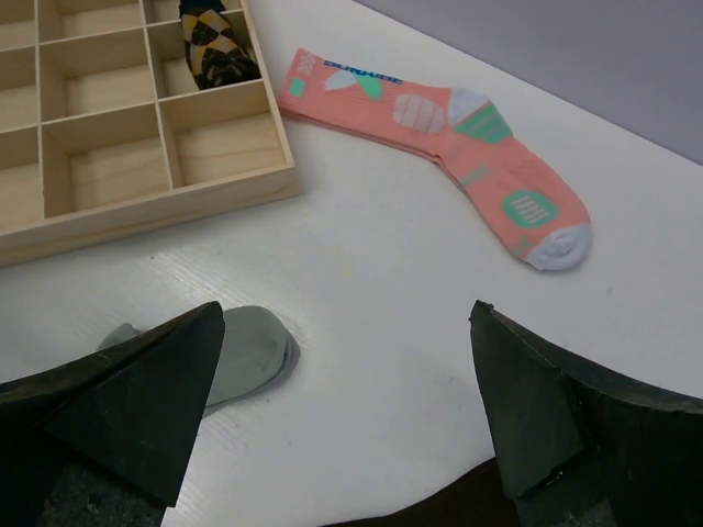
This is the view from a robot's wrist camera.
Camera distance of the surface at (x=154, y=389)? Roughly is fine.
0.10 m

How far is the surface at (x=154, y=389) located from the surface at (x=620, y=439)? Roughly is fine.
0.10 m

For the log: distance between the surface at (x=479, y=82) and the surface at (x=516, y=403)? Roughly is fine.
0.49 m

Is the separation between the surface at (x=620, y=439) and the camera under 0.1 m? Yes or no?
yes

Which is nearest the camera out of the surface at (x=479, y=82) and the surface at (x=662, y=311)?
the surface at (x=662, y=311)

